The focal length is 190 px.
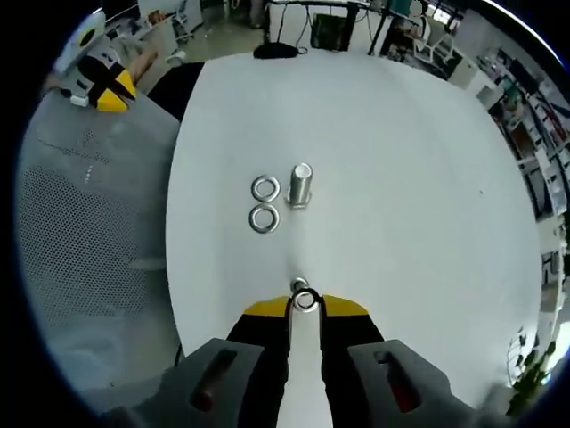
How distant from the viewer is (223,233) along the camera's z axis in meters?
0.211

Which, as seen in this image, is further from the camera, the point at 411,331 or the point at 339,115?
the point at 339,115

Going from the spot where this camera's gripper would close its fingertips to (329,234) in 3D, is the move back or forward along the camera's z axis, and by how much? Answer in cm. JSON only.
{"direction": "forward", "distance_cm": 9.3}

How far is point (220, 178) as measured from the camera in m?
0.233

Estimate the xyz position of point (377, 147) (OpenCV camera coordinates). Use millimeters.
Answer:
(126, -106, 269)

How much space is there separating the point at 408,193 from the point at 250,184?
0.741 feet

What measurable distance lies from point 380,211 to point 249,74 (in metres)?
0.378

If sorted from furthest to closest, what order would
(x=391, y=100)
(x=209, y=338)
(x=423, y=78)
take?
(x=423, y=78), (x=391, y=100), (x=209, y=338)

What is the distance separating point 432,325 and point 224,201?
1.126 ft

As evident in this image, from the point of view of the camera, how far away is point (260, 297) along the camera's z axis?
7.61 inches

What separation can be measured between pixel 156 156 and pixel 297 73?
1.059 feet

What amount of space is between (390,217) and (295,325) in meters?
0.183

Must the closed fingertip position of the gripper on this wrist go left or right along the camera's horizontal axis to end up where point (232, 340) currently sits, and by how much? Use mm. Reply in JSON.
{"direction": "left", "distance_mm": 38}

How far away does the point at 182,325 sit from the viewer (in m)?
0.171

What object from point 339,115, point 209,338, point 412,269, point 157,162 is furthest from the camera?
point 339,115

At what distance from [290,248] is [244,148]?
15.4 cm

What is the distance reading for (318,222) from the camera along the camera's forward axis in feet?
0.734

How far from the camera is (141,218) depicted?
20.7 centimetres

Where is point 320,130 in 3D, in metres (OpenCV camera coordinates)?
(0.034, -0.129, 0.270)

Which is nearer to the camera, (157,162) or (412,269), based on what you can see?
(412,269)

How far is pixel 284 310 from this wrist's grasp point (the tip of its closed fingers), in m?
0.046

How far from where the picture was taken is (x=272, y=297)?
194 mm

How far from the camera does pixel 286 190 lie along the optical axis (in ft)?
0.767

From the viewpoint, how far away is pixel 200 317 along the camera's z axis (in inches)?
6.99

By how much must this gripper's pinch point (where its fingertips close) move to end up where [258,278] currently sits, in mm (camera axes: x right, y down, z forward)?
(-55, 17, 71)

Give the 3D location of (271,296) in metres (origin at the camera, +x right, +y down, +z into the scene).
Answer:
(-0.030, 0.092, 0.194)

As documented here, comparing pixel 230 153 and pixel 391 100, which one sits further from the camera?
pixel 391 100
